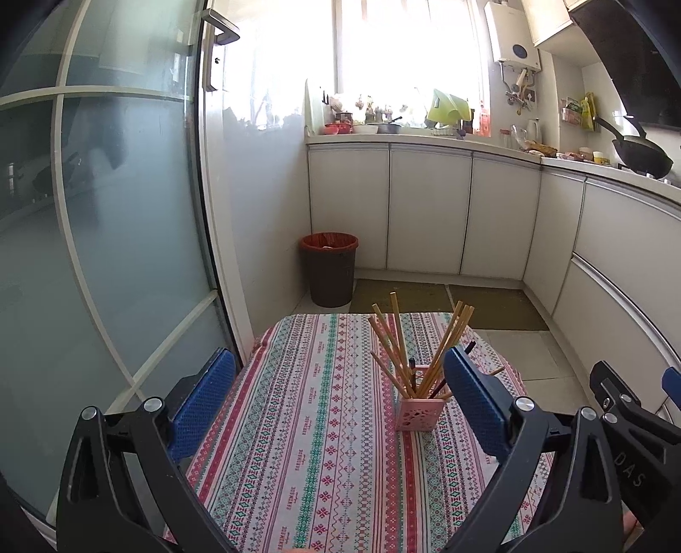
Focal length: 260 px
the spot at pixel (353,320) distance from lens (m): 0.682
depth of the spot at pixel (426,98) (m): 1.420
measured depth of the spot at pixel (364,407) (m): 0.443
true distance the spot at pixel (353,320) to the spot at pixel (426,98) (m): 1.630
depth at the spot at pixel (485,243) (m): 1.201
